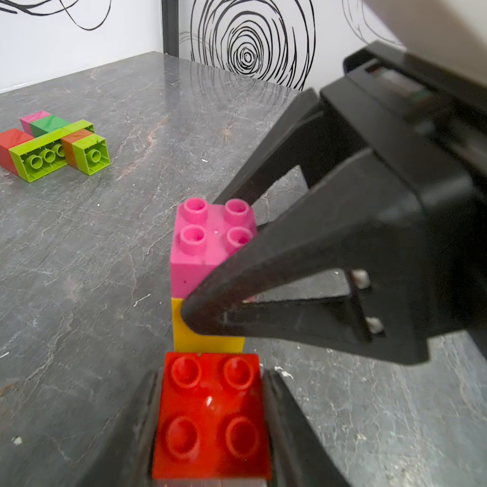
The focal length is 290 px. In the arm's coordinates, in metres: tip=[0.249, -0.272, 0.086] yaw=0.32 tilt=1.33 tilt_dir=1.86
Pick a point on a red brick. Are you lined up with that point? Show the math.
Red brick: pixel (210, 400)
Where the gripper would land if lowered vertically: (211, 395)
Offset right in the image ≈ -0.002 m
Offset up in the image ≈ -0.005 m
Image right, in the arm's axes = (cos(yaw), sin(yaw)) = (cos(0.32), sin(0.32)) = (0.949, 0.315)
Image up, in the arm's axes = (-sin(yaw), cos(yaw)) = (-0.315, 0.949)
Move = offset right × image right + offset up × image up = -0.002 × (0.949, 0.315) + (-0.005) × (-0.315, 0.949) = (0.000, -0.005) m
Target = tip + move = (0.249, -0.272) + (0.000, -0.005) = (0.249, -0.277) m
Distance to move = √(0.000² + (-0.005)²) = 0.005 m
Lined up (within 0.02 m)? 0.005 < 0.02, so yes
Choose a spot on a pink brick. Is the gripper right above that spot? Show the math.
Pink brick: pixel (210, 239)
Where the gripper would land if lowered vertically: (211, 395)
Offset right in the image ≈ -0.003 m
Offset up in the image ≈ 0.038 m
Image right, in the arm's axes = (cos(yaw), sin(yaw)) = (cos(0.32), sin(0.32)) = (0.949, 0.315)
Image up, in the arm's axes = (-sin(yaw), cos(yaw)) = (-0.315, 0.949)
Move = offset right × image right + offset up × image up = -0.003 × (0.949, 0.315) + 0.038 × (-0.315, 0.949) = (-0.015, 0.035) m
Target = tip + move = (0.249, -0.272) + (-0.015, 0.035) = (0.234, -0.237) m
Distance to move = √((-0.015)² + 0.035²) = 0.038 m
Lined up (within 0.02 m)? 0.038 ≥ 0.02, so no
